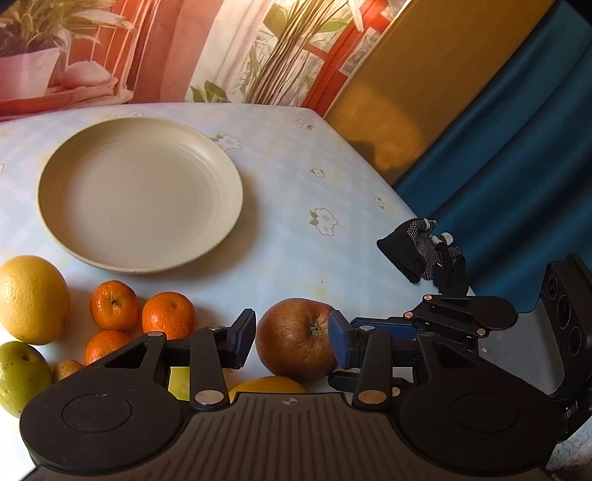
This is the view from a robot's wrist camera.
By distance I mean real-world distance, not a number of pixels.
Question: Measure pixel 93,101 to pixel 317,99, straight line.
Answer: 514mm

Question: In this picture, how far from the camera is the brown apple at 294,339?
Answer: 153mm

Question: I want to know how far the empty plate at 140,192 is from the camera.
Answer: 230mm

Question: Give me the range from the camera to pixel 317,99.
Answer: 624mm

